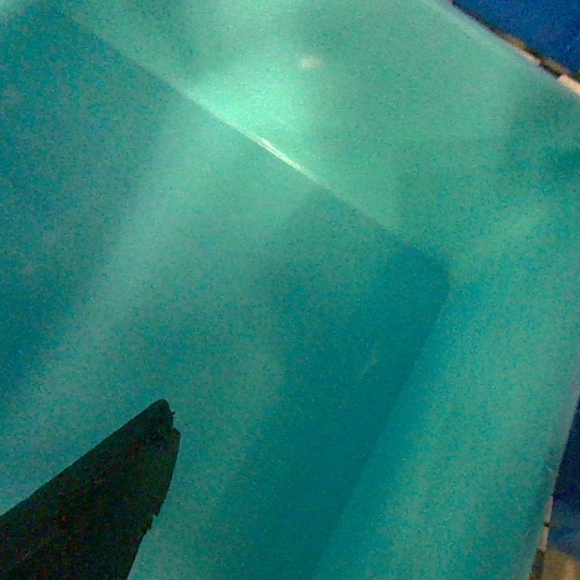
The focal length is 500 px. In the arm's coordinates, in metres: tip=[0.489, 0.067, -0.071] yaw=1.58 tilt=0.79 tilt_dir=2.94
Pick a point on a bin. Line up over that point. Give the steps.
Bin: at (324, 224)
Spot straight below the gripper: (307, 422)
Error right in the image ≈ 0.005 m
Error up in the image ≈ 0.085 m
Image right, in the arm's axes = (cos(yaw), sin(yaw)) = (cos(1.58), sin(1.58)) = (-0.009, 1.000)
Image up, in the arm's axes = (-sin(yaw), cos(yaw)) = (-1.000, -0.009)
Move = error right · image right + error up · image up = 0.005 · (-0.009, 1.000) + 0.085 · (-1.000, -0.009) = (-0.085, 0.004) m
Goal = tip + move = (0.489, 0.067) + (-0.085, 0.004) = (0.404, 0.071) m
Length of the move = √((-0.085)² + 0.004²) = 0.085 m
Lined up to begin with (within 0.02 m)? 0.085 ≥ 0.02, so no
